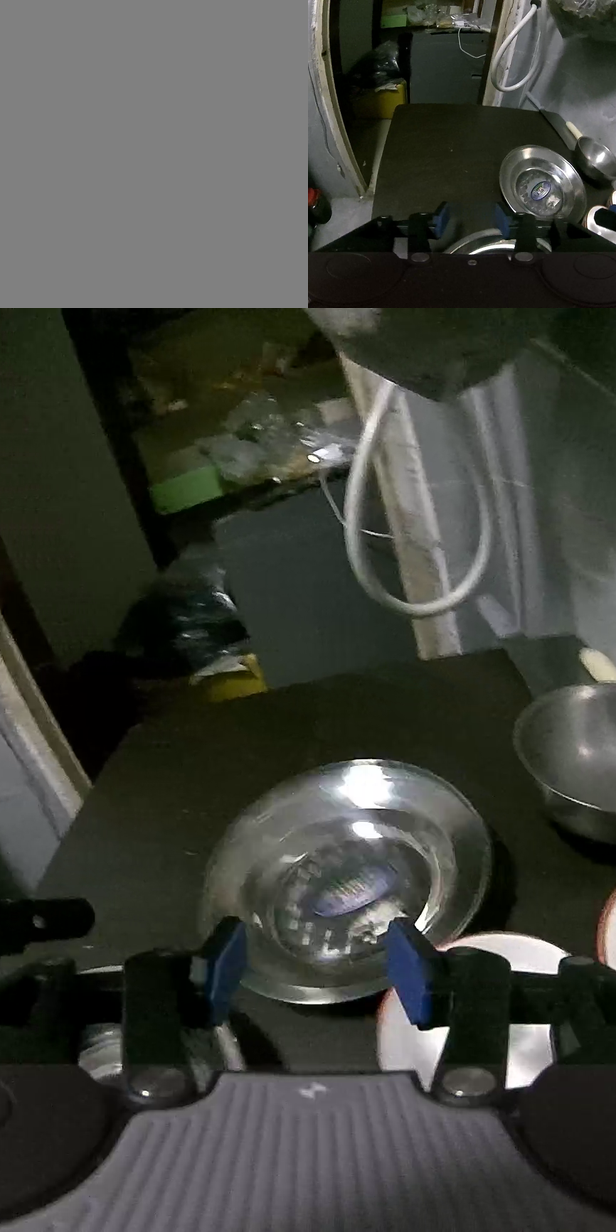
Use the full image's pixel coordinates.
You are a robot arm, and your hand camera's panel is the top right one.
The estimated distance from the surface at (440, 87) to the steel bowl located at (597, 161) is 96 cm.
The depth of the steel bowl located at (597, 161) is 32 cm.
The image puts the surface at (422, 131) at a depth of 35 cm.
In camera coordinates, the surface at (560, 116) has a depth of 50 cm.
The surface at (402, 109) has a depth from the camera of 41 cm.
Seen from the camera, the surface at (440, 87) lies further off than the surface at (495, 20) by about 47 cm.
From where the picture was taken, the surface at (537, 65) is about 54 cm away.
